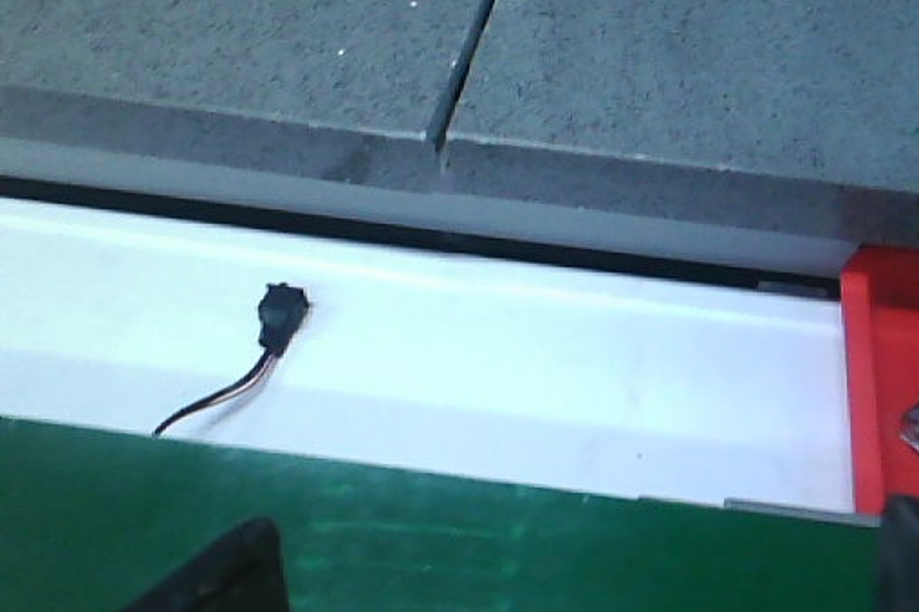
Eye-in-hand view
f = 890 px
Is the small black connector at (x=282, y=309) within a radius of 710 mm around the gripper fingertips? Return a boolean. true
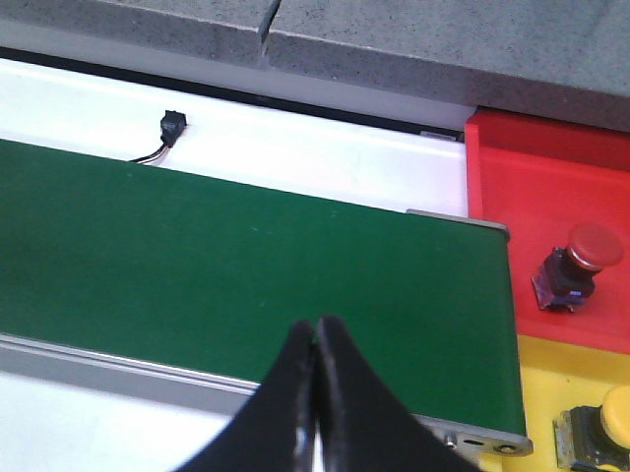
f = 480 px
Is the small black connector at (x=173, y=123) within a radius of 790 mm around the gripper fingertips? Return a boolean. true
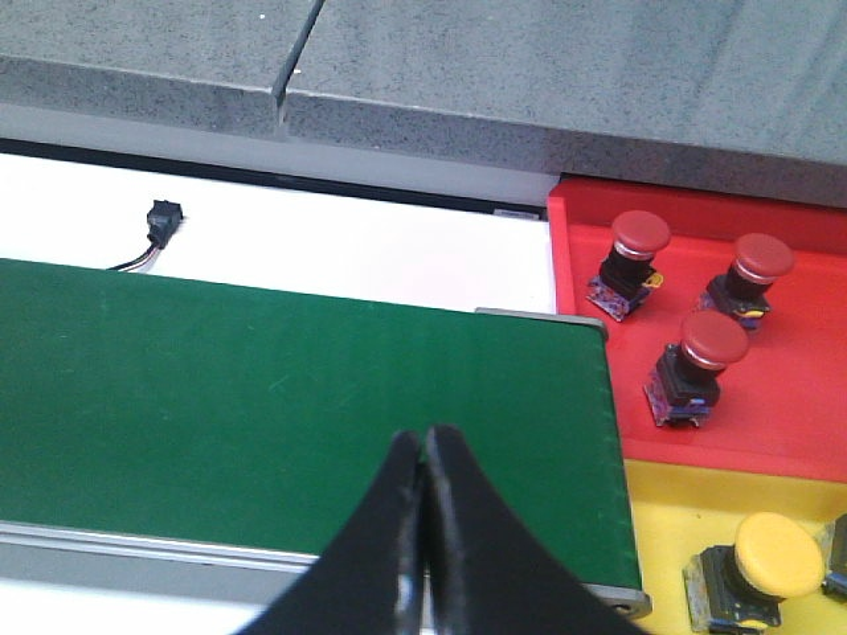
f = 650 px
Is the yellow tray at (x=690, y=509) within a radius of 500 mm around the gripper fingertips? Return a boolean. true
